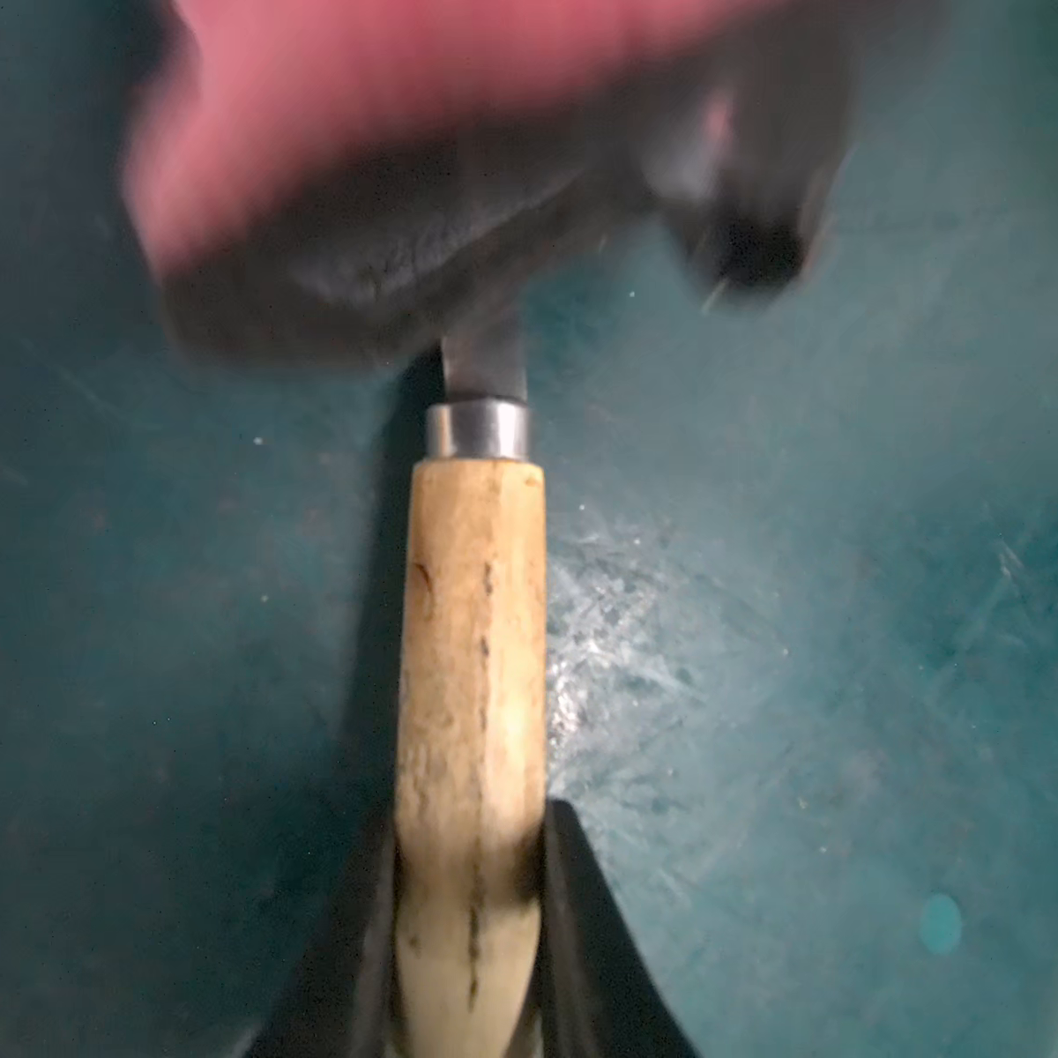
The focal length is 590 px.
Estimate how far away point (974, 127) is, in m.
0.129
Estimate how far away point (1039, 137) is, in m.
0.134
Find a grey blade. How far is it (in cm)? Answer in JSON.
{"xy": [474, 368], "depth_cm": 9.0}
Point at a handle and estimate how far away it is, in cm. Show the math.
Pixel: (474, 619)
Opposite edges: (397, 757), (545, 760)
Size in the image = √((545 - 397)² + (760 - 757)²) = 148 px
Real size ≈ 1.9 cm
Distance = focal length · real size / size in the image = 590 · 1.9 / 148 = 7.6 cm
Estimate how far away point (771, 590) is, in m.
0.114
